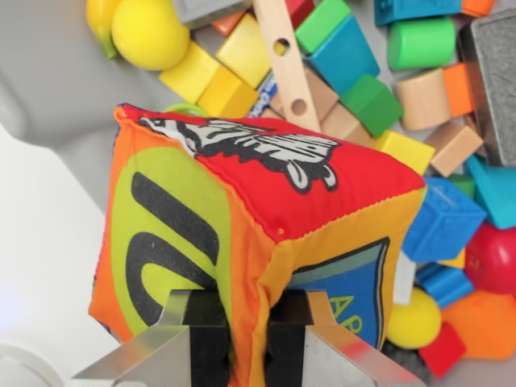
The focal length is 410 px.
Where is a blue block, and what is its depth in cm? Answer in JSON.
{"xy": [448, 218], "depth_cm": 34.0}
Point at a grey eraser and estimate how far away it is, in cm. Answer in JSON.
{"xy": [488, 39], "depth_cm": 34.5}
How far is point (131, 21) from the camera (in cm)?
31.5
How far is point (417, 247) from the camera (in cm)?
35.3
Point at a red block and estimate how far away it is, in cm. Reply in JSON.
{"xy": [447, 350], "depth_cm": 44.2}
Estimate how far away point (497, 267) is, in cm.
38.6
